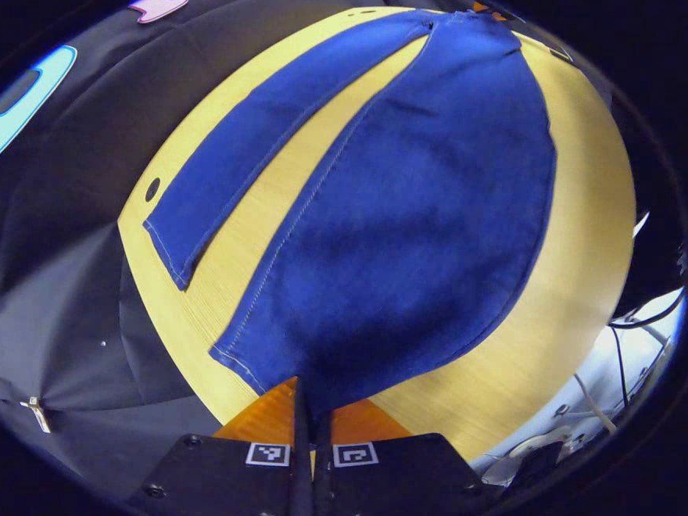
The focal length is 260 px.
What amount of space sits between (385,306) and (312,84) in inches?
10.46

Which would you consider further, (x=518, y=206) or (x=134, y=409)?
(x=134, y=409)

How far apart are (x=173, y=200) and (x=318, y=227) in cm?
22.0

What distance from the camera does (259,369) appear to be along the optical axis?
0.147 m

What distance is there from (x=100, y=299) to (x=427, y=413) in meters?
0.591

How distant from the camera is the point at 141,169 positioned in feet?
1.162

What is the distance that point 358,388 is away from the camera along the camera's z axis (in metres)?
0.118

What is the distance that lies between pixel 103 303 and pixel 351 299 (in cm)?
54.2

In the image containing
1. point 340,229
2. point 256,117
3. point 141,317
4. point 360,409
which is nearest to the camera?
point 360,409

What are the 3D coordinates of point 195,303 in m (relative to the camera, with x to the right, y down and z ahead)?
(-0.131, 0.046, 0.191)

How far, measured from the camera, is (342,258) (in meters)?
0.146

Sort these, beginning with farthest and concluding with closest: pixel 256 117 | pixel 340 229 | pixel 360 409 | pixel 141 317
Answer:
pixel 141 317, pixel 256 117, pixel 340 229, pixel 360 409

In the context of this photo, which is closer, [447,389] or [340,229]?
[447,389]

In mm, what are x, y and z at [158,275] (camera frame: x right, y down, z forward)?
(-208, 21, 226)

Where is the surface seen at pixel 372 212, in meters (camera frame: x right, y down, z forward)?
(0.017, -0.031, 0.146)

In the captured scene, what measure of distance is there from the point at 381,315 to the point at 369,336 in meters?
0.015

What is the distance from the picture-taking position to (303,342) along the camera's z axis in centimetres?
14.1

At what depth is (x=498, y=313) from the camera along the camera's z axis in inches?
3.98

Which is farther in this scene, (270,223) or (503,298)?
(270,223)

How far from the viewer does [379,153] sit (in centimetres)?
15.4

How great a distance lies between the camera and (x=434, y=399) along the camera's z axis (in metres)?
0.110

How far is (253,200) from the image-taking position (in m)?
0.195

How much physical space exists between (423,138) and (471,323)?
0.424ft
